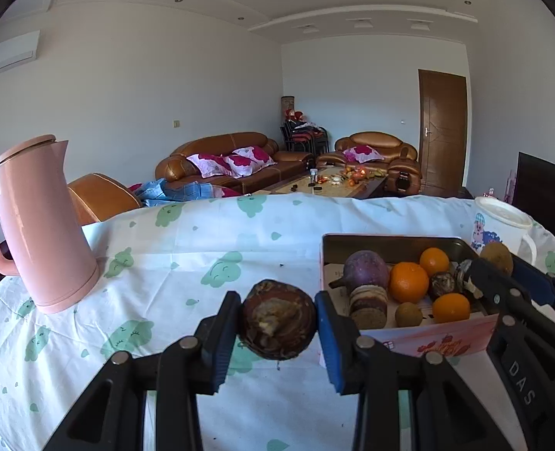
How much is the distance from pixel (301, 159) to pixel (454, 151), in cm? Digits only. 277.7
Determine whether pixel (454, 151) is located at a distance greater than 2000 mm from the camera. yes
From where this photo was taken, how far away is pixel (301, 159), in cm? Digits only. 337.3
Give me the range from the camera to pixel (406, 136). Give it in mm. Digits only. 3485
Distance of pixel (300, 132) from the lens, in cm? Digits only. 387.4
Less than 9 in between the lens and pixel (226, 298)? yes
